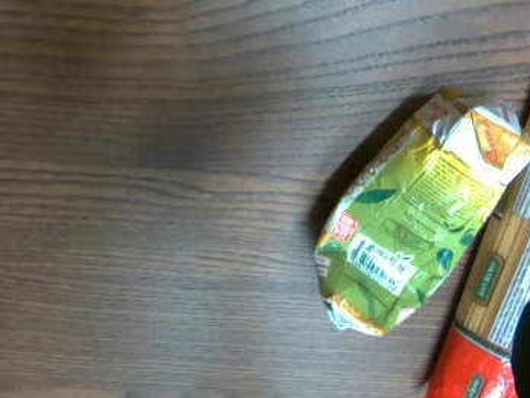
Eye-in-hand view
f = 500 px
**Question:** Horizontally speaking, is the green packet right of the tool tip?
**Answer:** yes

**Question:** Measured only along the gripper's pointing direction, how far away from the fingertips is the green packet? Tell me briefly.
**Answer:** Roughly 13.8 centimetres.

